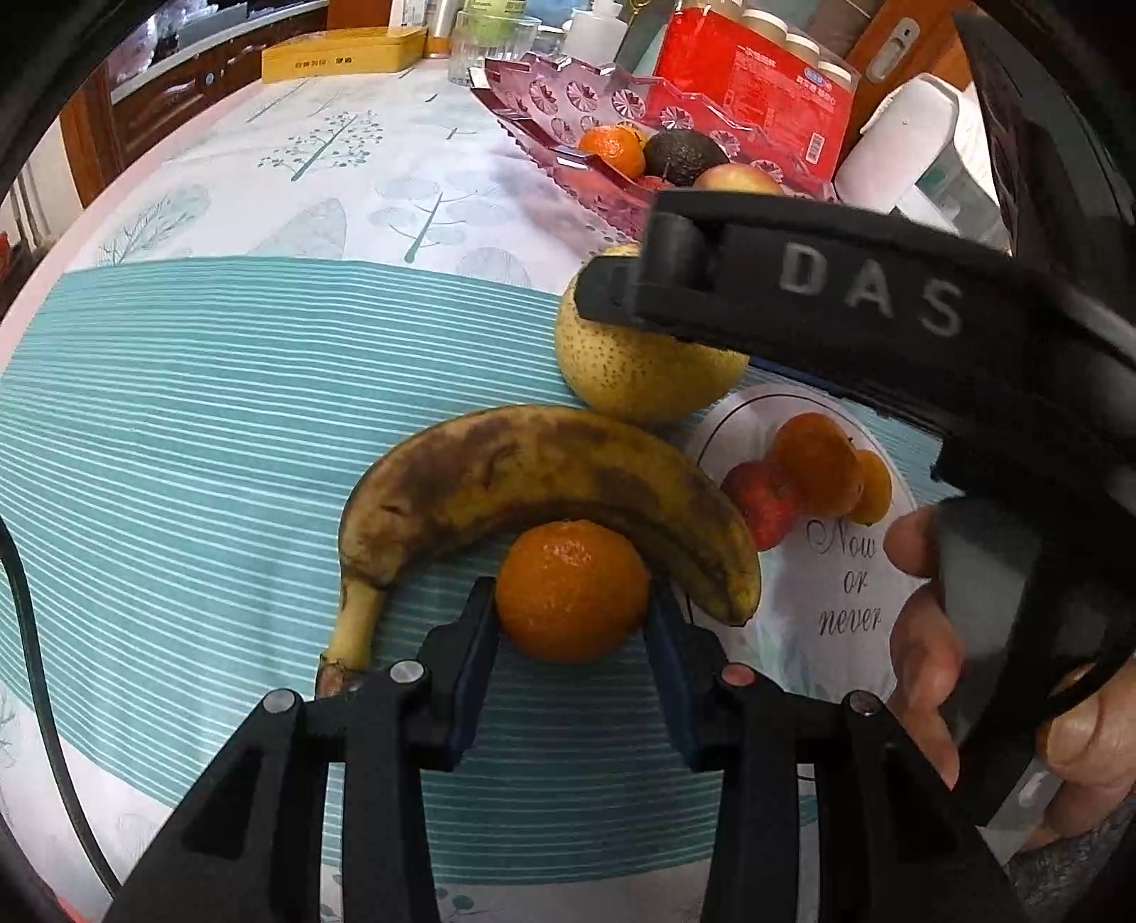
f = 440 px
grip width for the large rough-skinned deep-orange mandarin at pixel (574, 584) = 1.6 inches
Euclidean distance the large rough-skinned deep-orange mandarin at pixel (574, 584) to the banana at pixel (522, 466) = 1.4 inches
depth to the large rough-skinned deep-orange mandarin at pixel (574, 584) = 4.1 inches
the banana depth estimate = 4.6 inches
